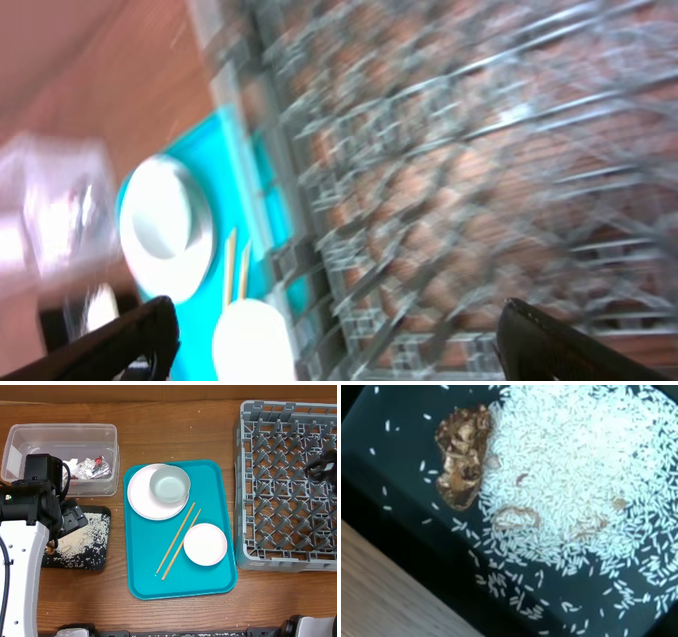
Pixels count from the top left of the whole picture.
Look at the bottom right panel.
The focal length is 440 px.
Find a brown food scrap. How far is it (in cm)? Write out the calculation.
Location: (464, 452)
Edges: (449, 504), (468, 408)
Span in the image = √((468 − 449)² + (504 − 408)²) = 98 px
True span ≈ 5.9 cm
Depth = focal length × true span / span in the image = 440 × 5.9 / 98 = 26.5 cm
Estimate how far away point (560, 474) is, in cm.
27.4
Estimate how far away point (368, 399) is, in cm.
28.9
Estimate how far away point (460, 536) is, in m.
0.294
